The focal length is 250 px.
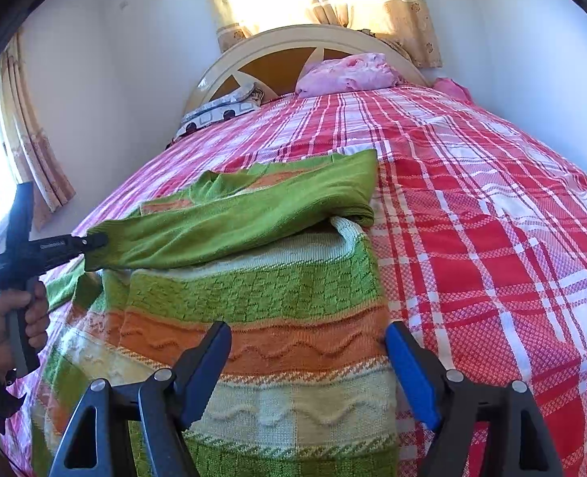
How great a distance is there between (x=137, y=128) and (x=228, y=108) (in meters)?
1.184

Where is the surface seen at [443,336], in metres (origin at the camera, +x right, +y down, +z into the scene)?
(0.076, 0.049, 0.102)

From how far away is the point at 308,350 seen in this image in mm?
115

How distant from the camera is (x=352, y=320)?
0.120 meters

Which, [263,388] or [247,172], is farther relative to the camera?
[247,172]

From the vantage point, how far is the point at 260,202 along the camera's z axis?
260 millimetres

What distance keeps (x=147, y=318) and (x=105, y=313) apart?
88 millimetres

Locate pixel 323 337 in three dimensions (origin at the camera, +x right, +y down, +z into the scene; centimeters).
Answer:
(1.5, 5.1, 12.0)

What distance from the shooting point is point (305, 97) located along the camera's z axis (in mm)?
1149

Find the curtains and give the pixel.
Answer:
(316,9)

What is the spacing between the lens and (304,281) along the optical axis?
155 mm

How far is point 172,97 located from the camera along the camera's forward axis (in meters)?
1.612

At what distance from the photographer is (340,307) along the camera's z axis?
13.0 centimetres

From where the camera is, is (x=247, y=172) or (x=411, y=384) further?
(x=247, y=172)

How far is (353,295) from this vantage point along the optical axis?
0.439 feet

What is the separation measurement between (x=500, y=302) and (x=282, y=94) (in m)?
1.754

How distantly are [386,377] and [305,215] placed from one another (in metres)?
0.127

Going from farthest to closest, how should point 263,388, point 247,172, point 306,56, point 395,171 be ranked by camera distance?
point 306,56, point 247,172, point 395,171, point 263,388
